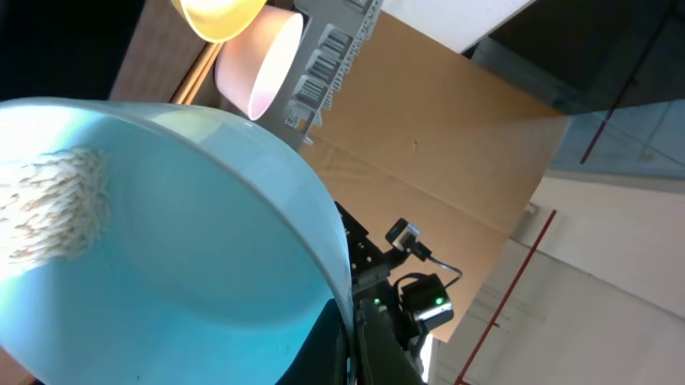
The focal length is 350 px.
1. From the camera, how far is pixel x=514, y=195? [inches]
Somewhere near 42.8 in.
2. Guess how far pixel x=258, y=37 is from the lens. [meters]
Its depth is about 0.311 m.
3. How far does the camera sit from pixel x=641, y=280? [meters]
Depth: 2.340 m.
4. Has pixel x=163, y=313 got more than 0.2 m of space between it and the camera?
No.
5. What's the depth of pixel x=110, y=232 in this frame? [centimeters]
It's 13.1 cm away.
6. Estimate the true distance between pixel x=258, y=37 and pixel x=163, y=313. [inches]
Around 10.0 in, point to point.
